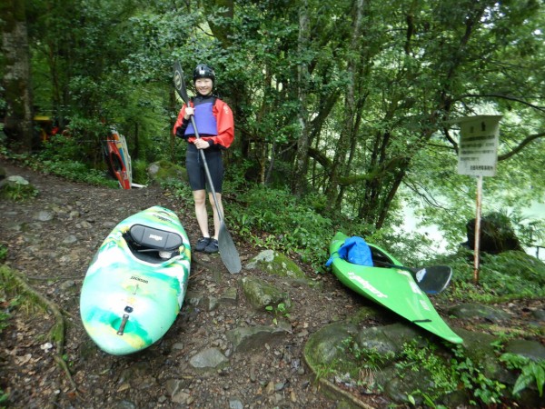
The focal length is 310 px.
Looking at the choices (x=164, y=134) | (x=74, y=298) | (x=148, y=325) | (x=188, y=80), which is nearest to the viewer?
(x=148, y=325)

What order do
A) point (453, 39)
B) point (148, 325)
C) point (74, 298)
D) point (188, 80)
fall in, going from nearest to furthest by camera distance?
1. point (148, 325)
2. point (74, 298)
3. point (188, 80)
4. point (453, 39)

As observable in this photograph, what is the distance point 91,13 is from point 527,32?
7.93 metres

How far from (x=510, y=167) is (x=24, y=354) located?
458 inches

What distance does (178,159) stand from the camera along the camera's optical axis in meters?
8.63

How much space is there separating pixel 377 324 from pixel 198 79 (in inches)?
122

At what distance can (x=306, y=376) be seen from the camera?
2.41 meters

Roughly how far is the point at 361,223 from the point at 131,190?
508 cm

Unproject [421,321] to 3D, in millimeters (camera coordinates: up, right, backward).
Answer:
(-983, 1251, -2578)

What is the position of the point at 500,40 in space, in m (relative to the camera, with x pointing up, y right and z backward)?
(2.78, 3.87, -5.19)

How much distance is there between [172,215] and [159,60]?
2141 mm

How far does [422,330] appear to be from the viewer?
2.64 metres

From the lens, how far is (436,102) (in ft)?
21.9

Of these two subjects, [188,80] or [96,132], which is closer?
[188,80]

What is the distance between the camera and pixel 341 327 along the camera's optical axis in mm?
2736

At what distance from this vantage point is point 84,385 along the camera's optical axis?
210cm

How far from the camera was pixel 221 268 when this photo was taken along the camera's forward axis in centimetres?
343

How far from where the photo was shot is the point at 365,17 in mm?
5840

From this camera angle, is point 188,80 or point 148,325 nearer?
point 148,325

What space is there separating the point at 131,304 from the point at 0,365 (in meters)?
0.94

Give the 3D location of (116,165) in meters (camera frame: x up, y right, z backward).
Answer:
(0.93, -3.77, -7.41)

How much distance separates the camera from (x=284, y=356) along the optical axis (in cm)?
259

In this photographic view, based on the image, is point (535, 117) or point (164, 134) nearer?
point (535, 117)
